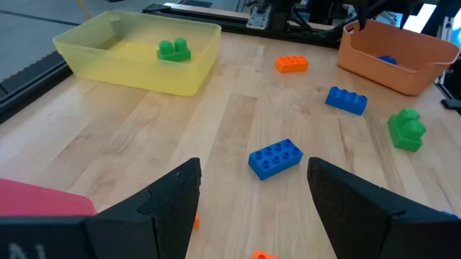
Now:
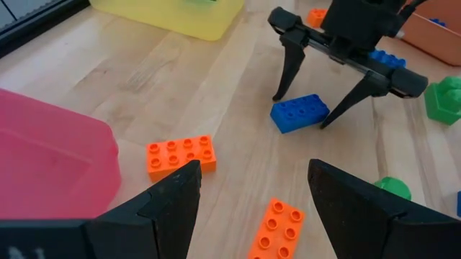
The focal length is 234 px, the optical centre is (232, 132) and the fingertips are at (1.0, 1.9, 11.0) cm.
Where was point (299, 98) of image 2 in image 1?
[273, 144]
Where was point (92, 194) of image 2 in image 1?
out of view
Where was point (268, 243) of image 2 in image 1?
out of view
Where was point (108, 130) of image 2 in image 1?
[88, 202]
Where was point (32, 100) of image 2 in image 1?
[9, 181]
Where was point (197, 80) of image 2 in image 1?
[176, 136]
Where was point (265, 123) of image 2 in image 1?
[244, 172]
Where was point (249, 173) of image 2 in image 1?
[232, 225]
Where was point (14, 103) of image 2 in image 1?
out of view
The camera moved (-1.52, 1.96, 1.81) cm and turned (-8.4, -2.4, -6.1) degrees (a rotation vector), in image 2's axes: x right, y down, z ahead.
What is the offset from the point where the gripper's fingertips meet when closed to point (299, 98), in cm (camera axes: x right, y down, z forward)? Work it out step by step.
Match in image 1: (273, 144)
Lens distortion: small
With the camera's turn undone = (273, 144) rotated by (8.4, 2.4, 6.1) degrees = (284, 115)
Parallax in y = 115 − 98 = 17 px
Pixels from centre = 115 − 132 = -17 px
Depth = (focal length × move down − pixels from centre × move ahead) ÷ parallax = (234 × 1.96 − (-17) × 1.81) ÷ 17 = (458.64 − (-30.77)) ÷ 17 = 489.41 ÷ 17 = 28.8 cm
Right of the camera = (x − centre x) × depth ÷ focal length = (299 − 232) × 28.8 ÷ 234 = 8.2 cm
Down from the camera = (y − centre y) × depth ÷ focal length = (98 − 132) × 28.8 ÷ 234 = -4.2 cm
From the fingertips = (right, down, depth) − fingertips = (8.2, -4.2, 28.8) − (1.0, 1.9, 11.0) = (7.2, -6.1, 17.8) cm
Between the fingers? no
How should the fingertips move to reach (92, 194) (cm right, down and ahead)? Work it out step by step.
Match in image 1: out of view, so can't triangulate
Estimated depth ≈ 16.9 cm
Right of the camera ≈ -10.2 cm
Down from the camera ≈ 4.6 cm
From the fingertips = (right, down, depth) − fingertips = (-10.2, 4.6, 16.9) − (1.0, 1.9, 11.0) = (-11.2, 2.7, 5.9) cm
Between the fingers? no
